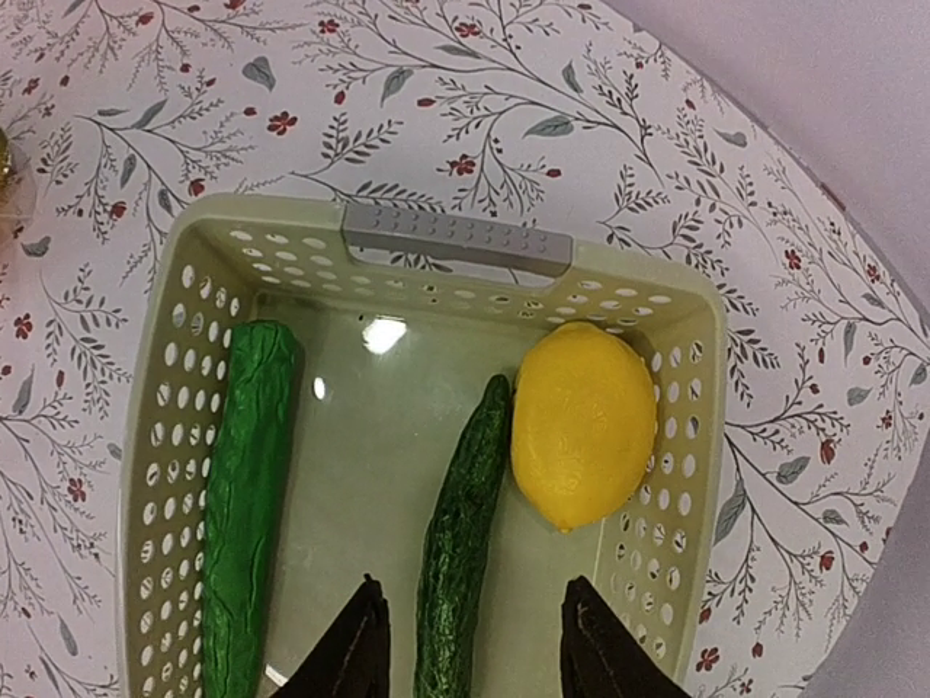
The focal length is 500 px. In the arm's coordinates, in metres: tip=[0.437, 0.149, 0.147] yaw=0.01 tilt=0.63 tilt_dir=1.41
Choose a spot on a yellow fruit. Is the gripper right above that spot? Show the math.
Yellow fruit: pixel (586, 403)
Where the gripper would land: (442, 515)
Gap right in the image ≈ 0.054 m
Gap up in the image ≈ 0.044 m
Image right, in the arm's axes = (cos(yaw), sin(yaw)) = (cos(0.01), sin(0.01)) = (1.000, 0.010)
Image up, in the arm's axes = (-sin(yaw), cos(yaw)) = (-0.010, 1.000)
Move = gap right × image right + gap up × image up = 0.054 × (1.000, 0.010) + 0.044 × (-0.010, 1.000) = (0.054, 0.045) m
Goal = tip + move = (0.437, 0.149) + (0.054, 0.045) = (0.491, 0.194) m
Length of the move = √(0.054² + 0.045²) = 0.070 m
Lined up (within 0.02 m)? 0.070 ≥ 0.02, so no
